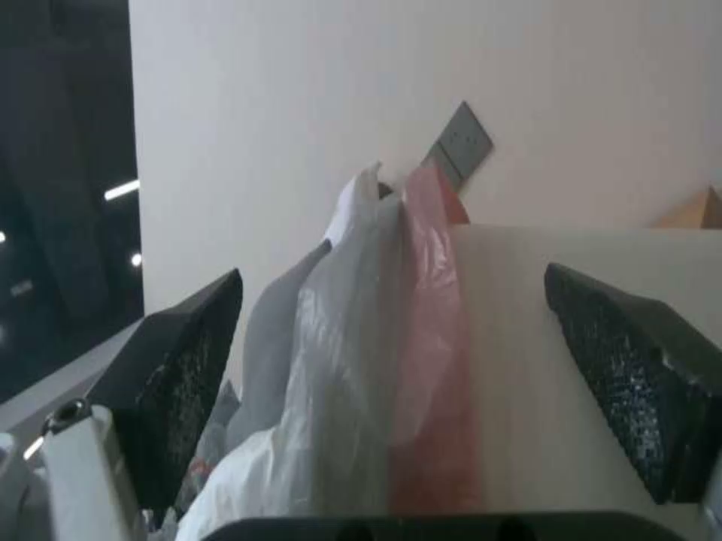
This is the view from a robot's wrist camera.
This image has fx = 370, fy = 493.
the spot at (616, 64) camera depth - 21.6 in
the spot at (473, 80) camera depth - 27.2 in
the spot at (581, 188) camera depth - 25.1 in
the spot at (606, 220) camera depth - 24.7 in
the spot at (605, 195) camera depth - 24.3 in
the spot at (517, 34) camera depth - 24.3 in
